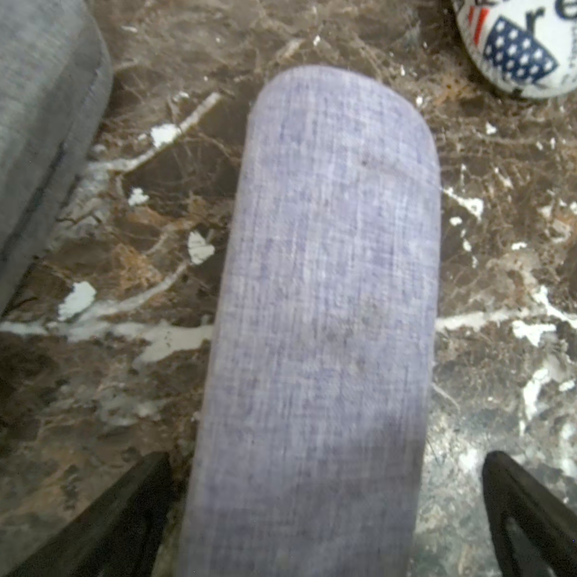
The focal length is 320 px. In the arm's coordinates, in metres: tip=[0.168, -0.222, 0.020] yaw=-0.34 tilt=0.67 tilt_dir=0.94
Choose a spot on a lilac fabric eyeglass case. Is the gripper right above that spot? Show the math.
Lilac fabric eyeglass case: pixel (330, 249)
Spot straight below the gripper: (323, 470)
Offset right in the image ≈ -0.004 m
Offset up in the image ≈ 0.056 m
Image right, in the arm's axes = (cos(yaw), sin(yaw)) = (cos(-0.34), sin(-0.34)) = (0.943, -0.333)
Image up, in the arm's axes = (-sin(yaw), cos(yaw)) = (0.333, 0.943)
Move = offset right × image right + offset up × image up = -0.004 × (0.943, -0.333) + 0.056 × (0.333, 0.943) = (0.015, 0.054) m
New position = tip + move = (0.168, -0.222) + (0.015, 0.054) = (0.183, -0.168) m
Distance to move = √(0.015² + 0.054²) = 0.056 m
Lined up (within 0.02 m)? 0.056 ≥ 0.02, so no
